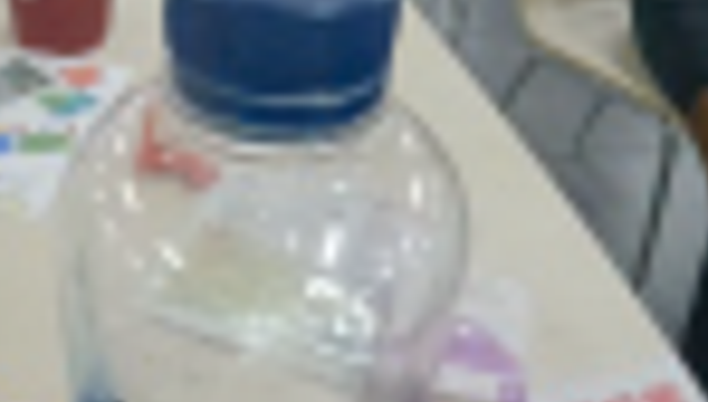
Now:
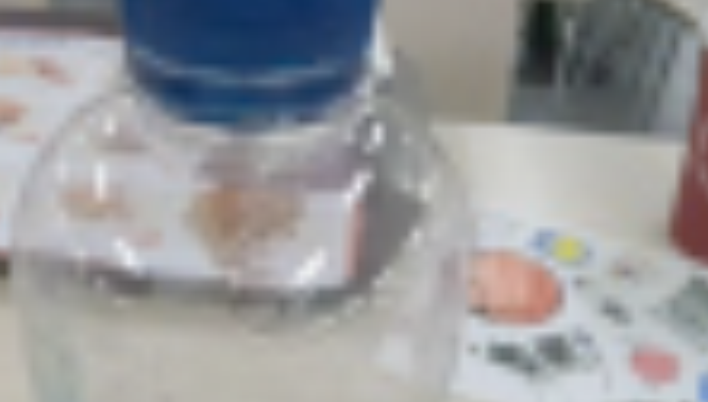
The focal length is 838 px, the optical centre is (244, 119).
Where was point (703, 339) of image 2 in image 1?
out of view
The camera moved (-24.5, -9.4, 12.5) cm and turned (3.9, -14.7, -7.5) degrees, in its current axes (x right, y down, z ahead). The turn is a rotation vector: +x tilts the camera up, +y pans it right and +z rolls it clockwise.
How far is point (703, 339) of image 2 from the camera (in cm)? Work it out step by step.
Same point in image 1: out of view, so can't triangulate
Depth by eye ≈ 35.2 cm
